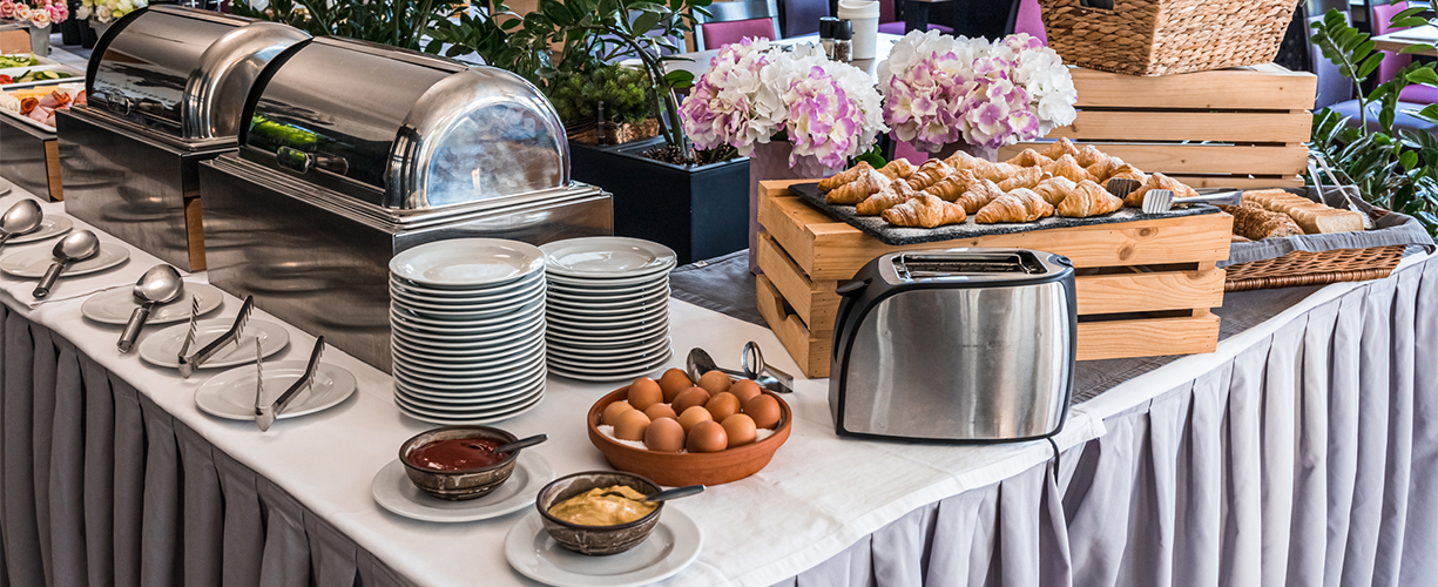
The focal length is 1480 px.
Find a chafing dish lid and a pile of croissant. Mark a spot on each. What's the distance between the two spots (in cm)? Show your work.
Chafing dish lid: at (404, 127), depth ~ 188.5 cm
Pile of croissant: at (994, 187), depth ~ 189.6 cm
Offset across the image ~ 75.8 cm
Depth offset = 189.6 - 188.5 = 1.1 cm
Straight-line distance = sqrt(offset across the image**2 + depth offset**2) = sqrt(75.8**2 + 1.1**2) = 75.8 cm
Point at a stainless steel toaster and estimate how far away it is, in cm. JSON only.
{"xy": [956, 346], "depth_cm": 162.9}
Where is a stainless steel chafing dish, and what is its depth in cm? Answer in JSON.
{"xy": [378, 182], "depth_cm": 190.4}
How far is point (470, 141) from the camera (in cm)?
193.2
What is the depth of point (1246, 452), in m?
2.036
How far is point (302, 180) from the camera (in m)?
2.026
